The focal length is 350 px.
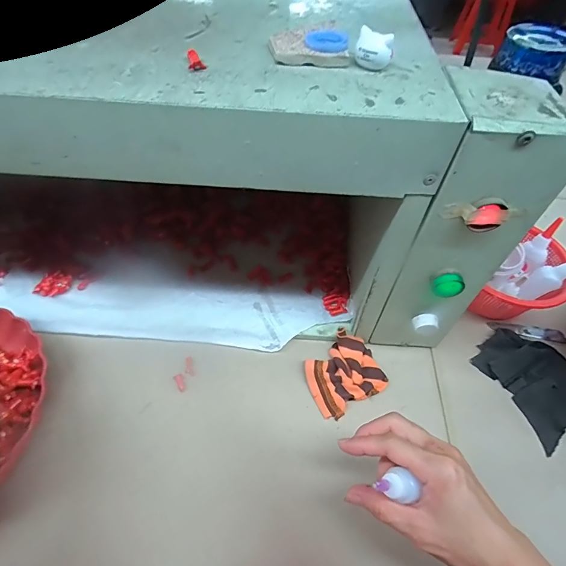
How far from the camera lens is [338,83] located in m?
0.23

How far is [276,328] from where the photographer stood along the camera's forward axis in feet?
1.43

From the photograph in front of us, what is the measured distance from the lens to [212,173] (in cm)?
24.8

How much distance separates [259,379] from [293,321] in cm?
8.3

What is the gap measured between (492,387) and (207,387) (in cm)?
33.8

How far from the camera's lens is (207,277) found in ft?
1.55

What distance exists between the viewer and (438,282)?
31.4 cm

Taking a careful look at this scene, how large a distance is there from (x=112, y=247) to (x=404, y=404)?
1.420 ft

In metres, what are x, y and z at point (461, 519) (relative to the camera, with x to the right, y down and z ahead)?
(0.121, 0.160, 0.236)

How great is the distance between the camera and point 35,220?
1.687ft

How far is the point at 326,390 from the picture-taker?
15.54 inches

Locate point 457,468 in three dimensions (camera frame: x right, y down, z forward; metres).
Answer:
(0.124, 0.132, 0.247)

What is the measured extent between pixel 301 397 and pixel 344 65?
0.32 meters

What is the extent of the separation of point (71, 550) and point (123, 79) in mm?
383

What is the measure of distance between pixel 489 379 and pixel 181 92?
1.441 ft

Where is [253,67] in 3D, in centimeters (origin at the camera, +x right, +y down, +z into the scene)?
(-2.0, -15.0, 24.3)

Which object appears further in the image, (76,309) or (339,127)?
(76,309)

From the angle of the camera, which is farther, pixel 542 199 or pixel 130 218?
pixel 130 218

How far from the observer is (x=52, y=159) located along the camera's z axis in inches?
9.74

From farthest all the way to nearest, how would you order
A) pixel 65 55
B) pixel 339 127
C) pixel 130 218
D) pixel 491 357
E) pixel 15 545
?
pixel 130 218
pixel 491 357
pixel 15 545
pixel 65 55
pixel 339 127

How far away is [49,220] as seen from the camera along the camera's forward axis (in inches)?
20.13

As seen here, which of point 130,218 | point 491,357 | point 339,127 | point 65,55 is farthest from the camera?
point 130,218

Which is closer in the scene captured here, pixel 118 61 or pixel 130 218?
pixel 118 61
